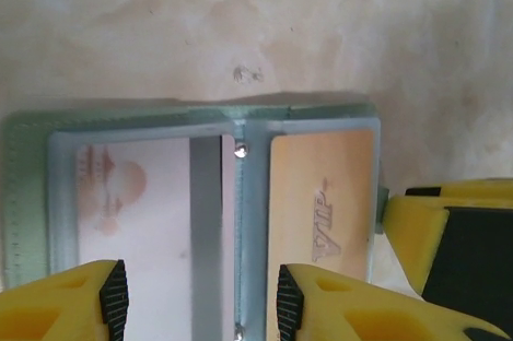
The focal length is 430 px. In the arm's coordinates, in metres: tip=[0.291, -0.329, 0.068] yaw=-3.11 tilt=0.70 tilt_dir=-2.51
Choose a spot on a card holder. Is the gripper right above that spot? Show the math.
Card holder: at (26, 189)
Where the gripper would land: (111, 224)
Offset right in the image ≈ -0.025 m
Offset up in the image ≈ 0.014 m
Image right, in the arm's axes = (cos(yaw), sin(yaw)) = (cos(-3.11), sin(-3.11)) = (-1.000, -0.032)
Image up, in the arm's axes = (-sin(yaw), cos(yaw)) = (0.032, -1.000)
Move = offset right × image right + offset up × image up = -0.025 × (-1.000, -0.032) + 0.014 × (0.032, -1.000) = (0.025, -0.013) m
New position = tip + move = (0.291, -0.329) + (0.025, -0.013) = (0.316, -0.342) m
Length of the move = √(0.025² + (-0.013)²) = 0.028 m
Lined up (within 0.02 m)? 0.028 ≥ 0.02, so no
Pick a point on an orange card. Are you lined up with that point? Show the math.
Orange card: at (322, 210)
Where the gripper would land: (111, 224)
Offset right in the image ≈ 0.081 m
Offset up in the image ≈ -0.005 m, ignoring height (the point only appears above the landing spot because of the viewpoint)
Image right, in the arm's axes = (cos(yaw), sin(yaw)) = (cos(-3.11), sin(-3.11)) = (-1.000, -0.032)
Image up, in the arm's axes = (-sin(yaw), cos(yaw)) = (0.032, -1.000)
Move = offset right × image right + offset up × image up = 0.081 × (-1.000, -0.032) + (-0.005) × (0.032, -1.000) = (-0.081, 0.002) m
New position = tip + move = (0.291, -0.329) + (-0.081, 0.002) = (0.210, -0.327) m
Length of the move = √((-0.081)² + 0.002²) = 0.081 m
Lined up (within 0.02 m)? 0.081 ≥ 0.02, so no
